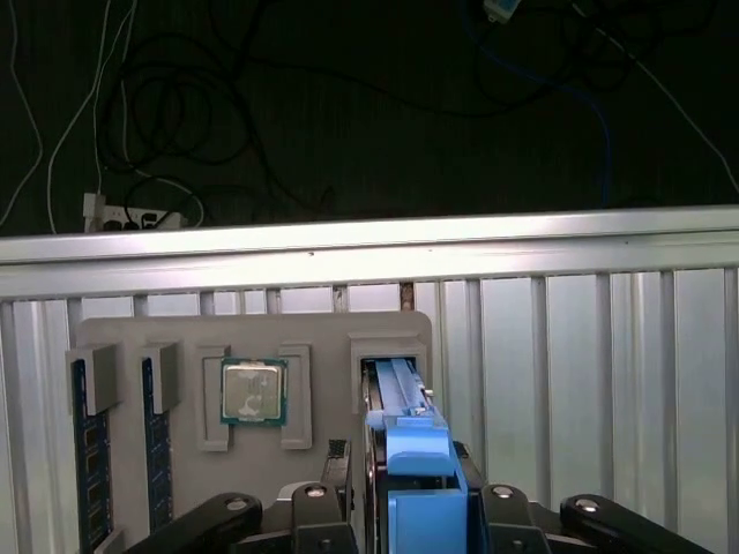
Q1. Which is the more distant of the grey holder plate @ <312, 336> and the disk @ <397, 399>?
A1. grey holder plate

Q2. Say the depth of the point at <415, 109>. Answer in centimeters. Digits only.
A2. 109.5

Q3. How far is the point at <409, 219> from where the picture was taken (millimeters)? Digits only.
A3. 275

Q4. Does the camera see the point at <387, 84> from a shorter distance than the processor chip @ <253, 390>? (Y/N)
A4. N

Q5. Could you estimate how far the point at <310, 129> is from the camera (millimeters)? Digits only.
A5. 1092

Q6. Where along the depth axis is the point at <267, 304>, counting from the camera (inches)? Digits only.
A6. 10.8

